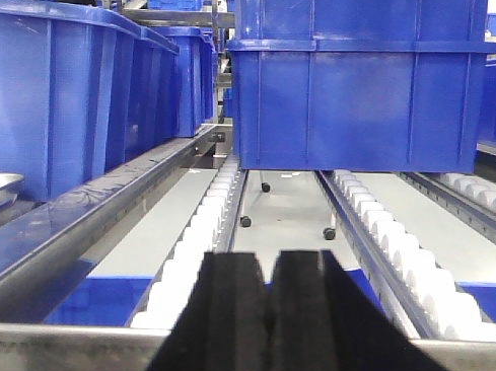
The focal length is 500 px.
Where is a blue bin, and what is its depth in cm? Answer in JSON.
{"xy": [38, 114], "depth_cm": 42.4}
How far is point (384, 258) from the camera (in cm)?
38.5
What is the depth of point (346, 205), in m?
0.565
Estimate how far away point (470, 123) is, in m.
0.645
